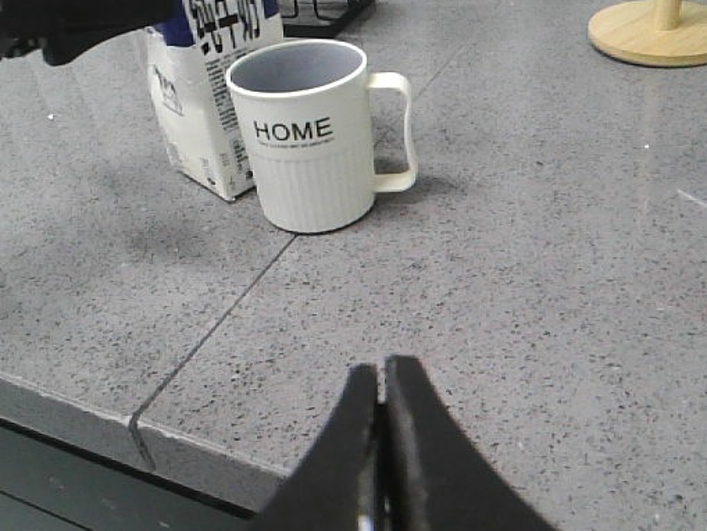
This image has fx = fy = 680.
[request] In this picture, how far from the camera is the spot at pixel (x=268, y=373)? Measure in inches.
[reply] About 13.5in.
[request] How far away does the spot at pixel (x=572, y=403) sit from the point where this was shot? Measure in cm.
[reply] About 30.5cm.
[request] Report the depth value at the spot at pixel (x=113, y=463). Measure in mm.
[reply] About 373mm.
